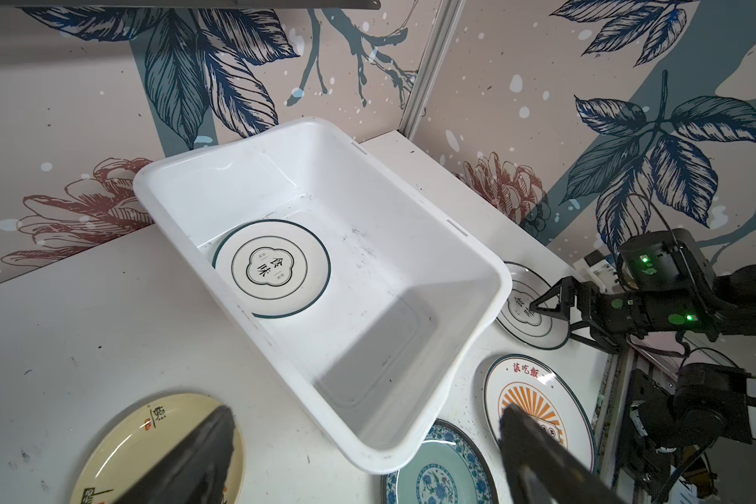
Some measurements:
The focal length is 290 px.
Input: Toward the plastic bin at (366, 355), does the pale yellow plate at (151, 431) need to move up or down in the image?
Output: up
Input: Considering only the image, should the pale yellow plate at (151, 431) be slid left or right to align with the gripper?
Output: right
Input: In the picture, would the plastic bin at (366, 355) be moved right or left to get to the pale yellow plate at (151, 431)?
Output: left
